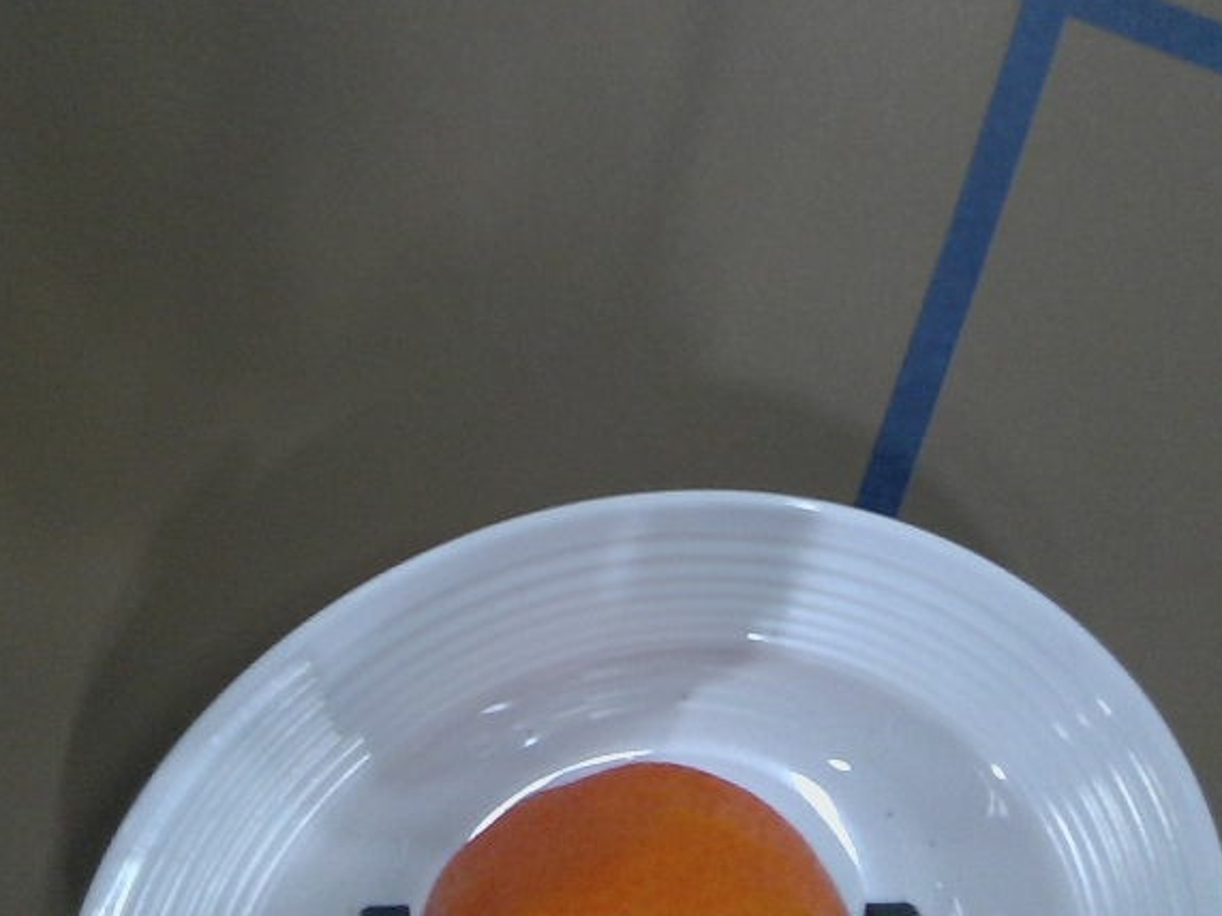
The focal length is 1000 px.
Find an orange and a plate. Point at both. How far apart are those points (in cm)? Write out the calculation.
Orange: at (722, 867), depth ≈ 16.6 cm
Plate: at (816, 653), depth ≈ 18.3 cm
Difference in the image plane ≈ 3.7 cm
Depth difference = 18.3 − 16.6 = 1.7 cm
Straight-line distance = √(difference in the image plane² + depth difference²) = √(3.7² + 1.7²) = 4.1 cm
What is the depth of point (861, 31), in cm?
20.0
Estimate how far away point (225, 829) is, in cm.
16.8
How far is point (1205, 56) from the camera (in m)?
0.209
